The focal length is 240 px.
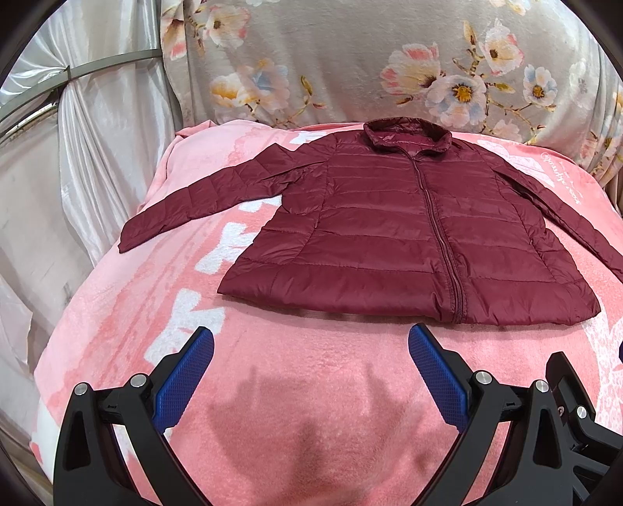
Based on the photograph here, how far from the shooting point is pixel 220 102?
63.3cm

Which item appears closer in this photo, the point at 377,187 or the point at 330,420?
the point at 330,420

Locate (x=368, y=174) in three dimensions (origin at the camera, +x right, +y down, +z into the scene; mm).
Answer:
(109, -169, 442)

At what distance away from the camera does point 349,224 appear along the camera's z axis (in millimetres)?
333

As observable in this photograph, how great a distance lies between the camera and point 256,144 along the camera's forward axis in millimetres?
584

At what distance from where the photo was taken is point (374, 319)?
0.244 meters

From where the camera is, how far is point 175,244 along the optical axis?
1.262ft

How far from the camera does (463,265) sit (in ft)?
0.783

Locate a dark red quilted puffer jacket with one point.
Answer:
(389,230)

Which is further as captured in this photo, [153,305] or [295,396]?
[153,305]

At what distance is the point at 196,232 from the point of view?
15.86 inches

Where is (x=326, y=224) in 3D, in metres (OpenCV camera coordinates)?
(0.019, -0.053, 0.343)

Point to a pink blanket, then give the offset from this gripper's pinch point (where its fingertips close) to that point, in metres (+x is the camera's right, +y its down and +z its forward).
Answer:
(312, 389), offset (0.000, 0.085, 0.071)

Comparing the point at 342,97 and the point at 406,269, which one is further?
the point at 342,97

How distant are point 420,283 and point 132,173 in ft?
2.364

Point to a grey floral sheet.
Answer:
[389, 58]

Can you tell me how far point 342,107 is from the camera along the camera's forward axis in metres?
0.622

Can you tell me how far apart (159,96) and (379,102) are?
68.0cm

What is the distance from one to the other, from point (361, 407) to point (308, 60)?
2.482 feet

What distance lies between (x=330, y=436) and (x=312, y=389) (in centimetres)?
5.0
